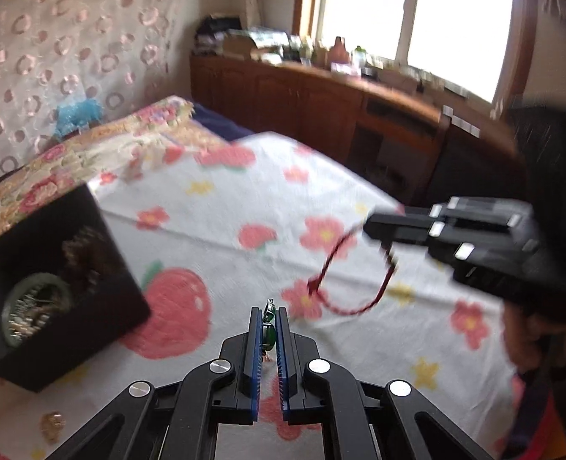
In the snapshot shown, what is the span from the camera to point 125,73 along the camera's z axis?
4.560 feet

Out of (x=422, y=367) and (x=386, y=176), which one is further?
(x=386, y=176)

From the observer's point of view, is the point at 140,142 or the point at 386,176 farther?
the point at 386,176

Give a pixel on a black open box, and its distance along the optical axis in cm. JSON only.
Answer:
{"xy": [70, 344], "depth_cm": 11.0}

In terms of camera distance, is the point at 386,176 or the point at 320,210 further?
the point at 386,176

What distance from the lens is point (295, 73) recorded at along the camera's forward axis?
1.24 m

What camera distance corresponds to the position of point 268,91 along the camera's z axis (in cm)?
142.0

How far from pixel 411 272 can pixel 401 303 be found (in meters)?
0.04

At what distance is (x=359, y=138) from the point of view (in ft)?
4.19

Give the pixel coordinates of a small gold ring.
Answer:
(51, 421)

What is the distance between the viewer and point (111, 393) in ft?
0.39

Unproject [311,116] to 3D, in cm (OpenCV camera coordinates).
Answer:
(16.1, -62.1, 131.7)

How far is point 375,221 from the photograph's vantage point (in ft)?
0.52

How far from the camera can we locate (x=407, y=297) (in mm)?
207

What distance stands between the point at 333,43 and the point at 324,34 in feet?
1.25

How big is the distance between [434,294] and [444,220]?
9.9 centimetres

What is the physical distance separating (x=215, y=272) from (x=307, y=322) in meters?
0.08

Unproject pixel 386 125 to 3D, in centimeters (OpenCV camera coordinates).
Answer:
(48.0, -48.5, 106.6)

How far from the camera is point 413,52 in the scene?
1139 millimetres
